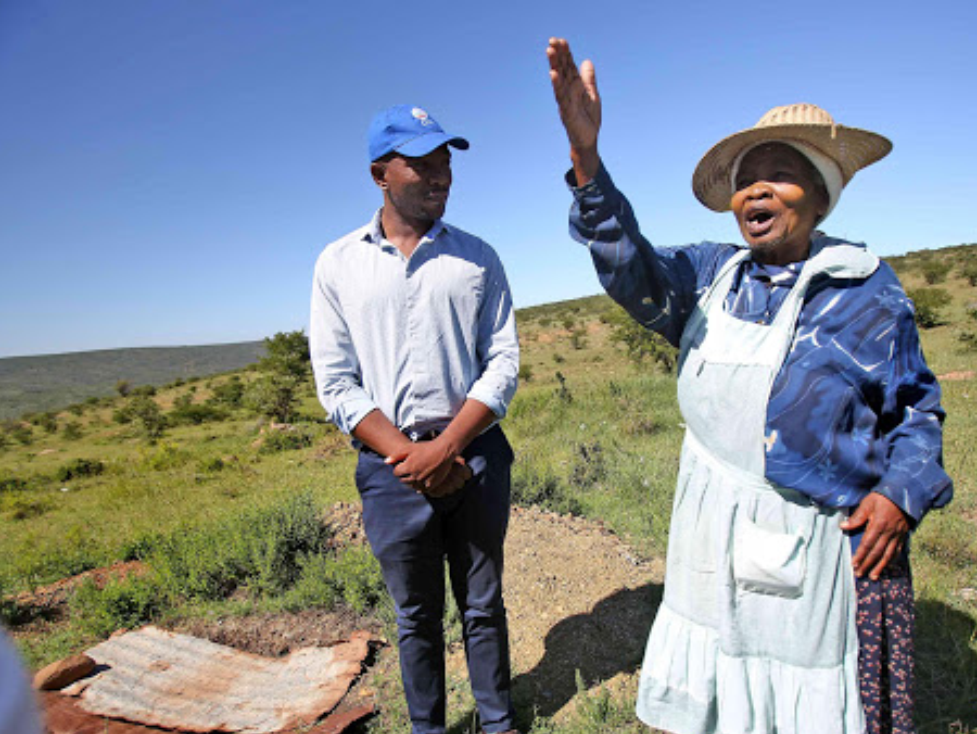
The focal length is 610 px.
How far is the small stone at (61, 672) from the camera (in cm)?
298.1
